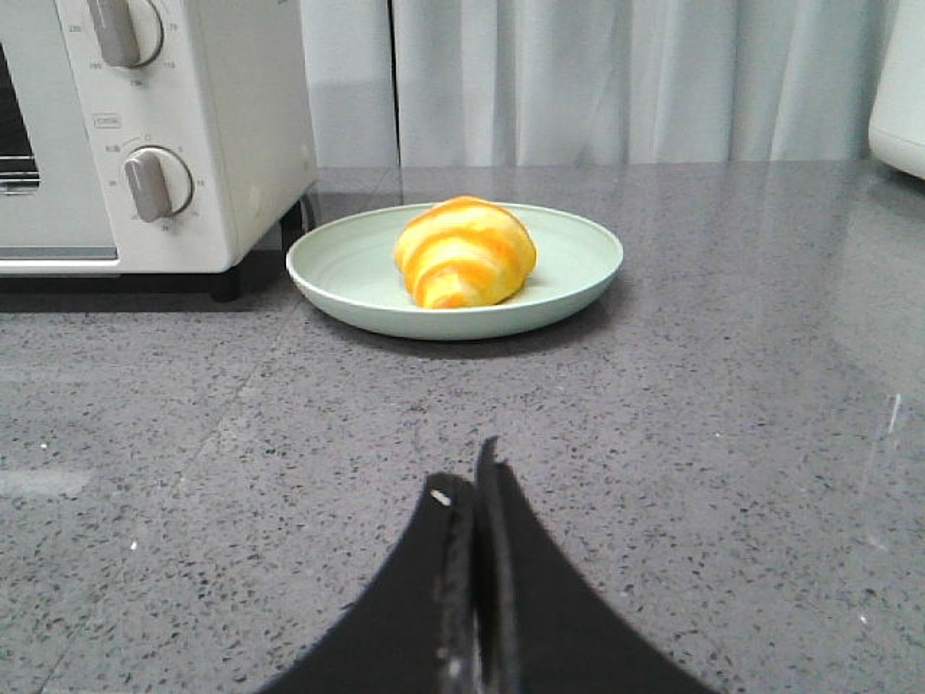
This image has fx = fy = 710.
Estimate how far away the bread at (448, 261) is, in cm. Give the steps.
Physical size: about 7.4 cm
Edge pixels: (405, 279), (524, 230)
Size in pixels = sqrt((524 - 405)^2 + (279 - 230)^2) = 129 px
Depth = focal length * physical size / size in pixels = 710 * 7.4 / 129 = 40.7 cm
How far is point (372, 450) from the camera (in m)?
0.285
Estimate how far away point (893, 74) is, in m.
0.602
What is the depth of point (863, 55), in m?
0.681
